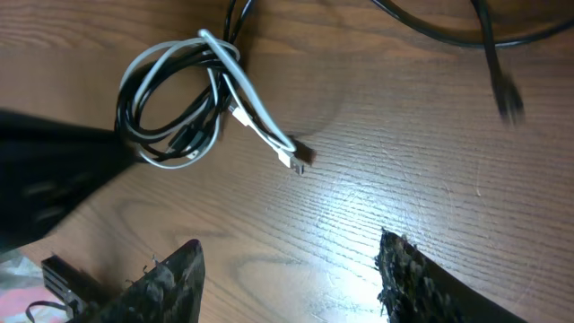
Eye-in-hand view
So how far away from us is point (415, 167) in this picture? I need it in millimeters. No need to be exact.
Roughly 201 millimetres
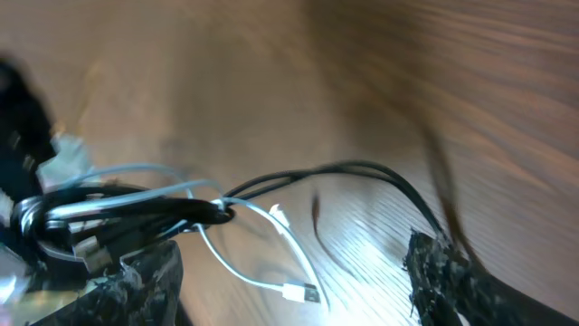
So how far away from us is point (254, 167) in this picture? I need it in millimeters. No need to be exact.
Roughly 360 millimetres
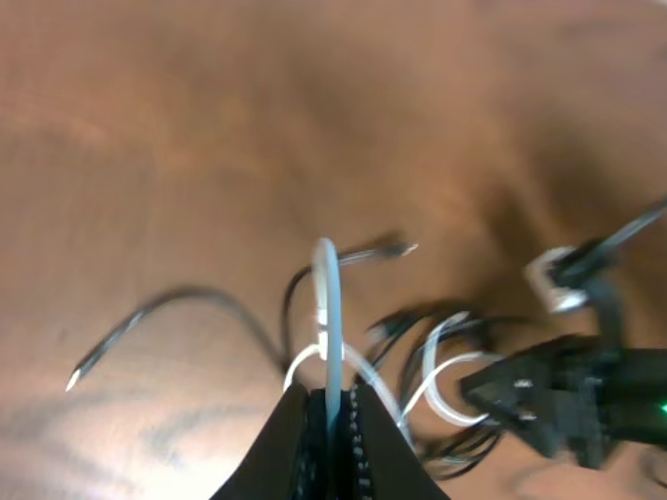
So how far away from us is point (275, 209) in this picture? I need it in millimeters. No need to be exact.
Roughly 382 millimetres
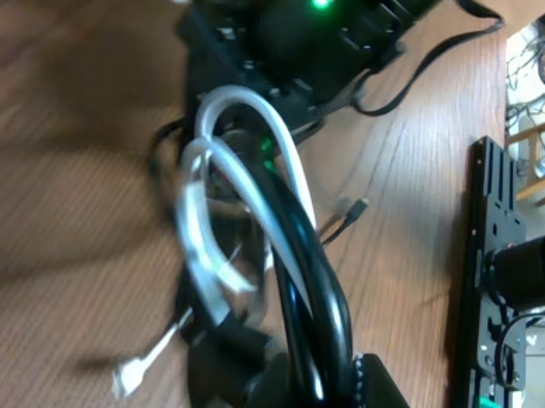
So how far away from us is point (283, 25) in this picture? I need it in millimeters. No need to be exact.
Roughly 196 millimetres
